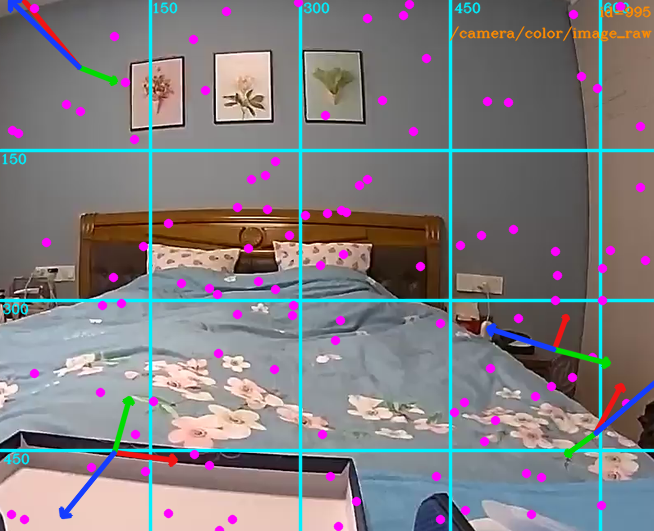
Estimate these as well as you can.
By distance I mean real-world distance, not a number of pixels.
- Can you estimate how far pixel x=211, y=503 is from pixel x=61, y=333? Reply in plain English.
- 3.7ft
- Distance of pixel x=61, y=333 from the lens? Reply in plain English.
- I'd say 4.2ft.
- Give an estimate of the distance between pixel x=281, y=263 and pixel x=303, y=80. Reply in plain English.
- It's about 3.2ft.
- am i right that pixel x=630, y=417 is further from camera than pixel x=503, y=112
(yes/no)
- No
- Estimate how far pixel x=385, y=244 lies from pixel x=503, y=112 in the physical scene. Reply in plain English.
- Looks like 3.3ft.
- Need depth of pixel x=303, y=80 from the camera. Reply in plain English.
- Looks like 8.1ft.
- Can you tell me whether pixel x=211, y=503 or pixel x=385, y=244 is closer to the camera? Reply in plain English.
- Pixel x=211, y=503, it seems.
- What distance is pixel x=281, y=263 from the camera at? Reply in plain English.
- Somewhere near 7.5ft.
